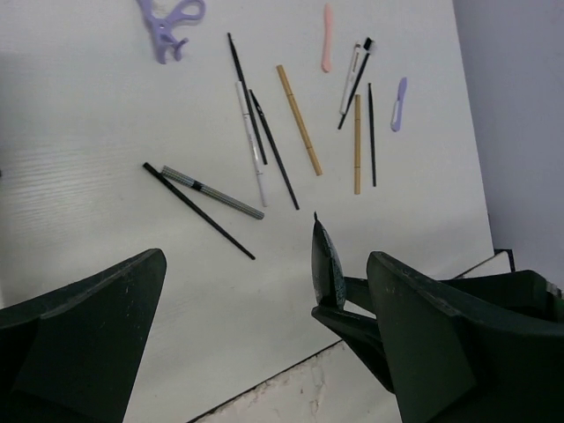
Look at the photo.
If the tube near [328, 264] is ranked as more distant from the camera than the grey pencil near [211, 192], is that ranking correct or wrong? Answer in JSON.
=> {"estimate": "wrong"}
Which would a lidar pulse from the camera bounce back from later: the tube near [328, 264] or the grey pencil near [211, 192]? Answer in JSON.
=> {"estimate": "the grey pencil"}
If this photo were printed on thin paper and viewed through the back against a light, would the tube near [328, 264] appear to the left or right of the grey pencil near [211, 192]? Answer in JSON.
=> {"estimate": "left"}
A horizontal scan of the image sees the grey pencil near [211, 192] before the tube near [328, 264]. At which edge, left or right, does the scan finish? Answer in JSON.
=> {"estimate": "right"}
